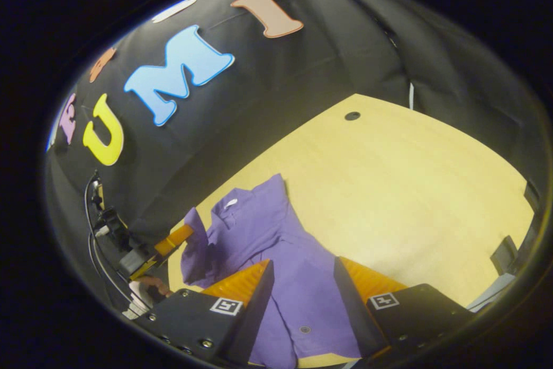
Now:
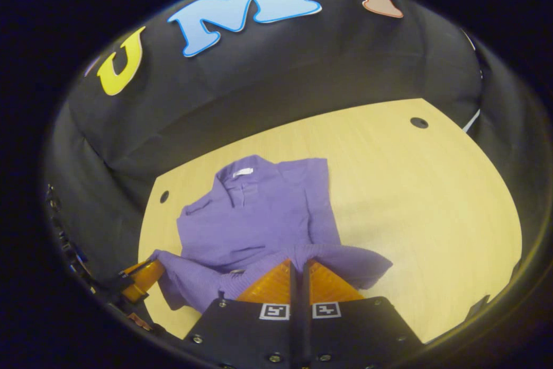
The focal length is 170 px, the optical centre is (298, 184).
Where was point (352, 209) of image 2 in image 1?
[308, 204]
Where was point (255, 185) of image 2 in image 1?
[239, 210]
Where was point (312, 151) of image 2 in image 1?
[274, 172]
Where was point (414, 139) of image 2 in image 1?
[350, 132]
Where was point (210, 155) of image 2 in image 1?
[206, 200]
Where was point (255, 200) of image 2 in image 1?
[242, 220]
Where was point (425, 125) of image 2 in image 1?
[357, 115]
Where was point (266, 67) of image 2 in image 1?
[218, 120]
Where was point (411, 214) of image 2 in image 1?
[356, 191]
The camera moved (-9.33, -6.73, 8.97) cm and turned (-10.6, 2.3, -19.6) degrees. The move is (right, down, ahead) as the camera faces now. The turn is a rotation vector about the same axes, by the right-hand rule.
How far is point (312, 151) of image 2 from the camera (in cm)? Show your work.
In image 1: (274, 172)
Lens distortion: small
Without the rotation = (274, 172) rotated by (10.6, -2.3, 19.6) degrees = (277, 131)
Disparity in x = 277 - 312 = -35 px
Pixels from centre = 277 - 298 = -21 px
Depth = (focal length * move right - pixels from centre * move ahead) / disparity = (170 * (-9.33) - (-21) * 8.97) / (-35) = (-1586.1 - (-188.37)) / (-35) = -1397.73 / (-35) = 39.9 cm
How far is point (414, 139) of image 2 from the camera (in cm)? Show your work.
In image 1: (350, 132)
Lens distortion: too large to triangulate
Estimated depth ~ 33.9 cm
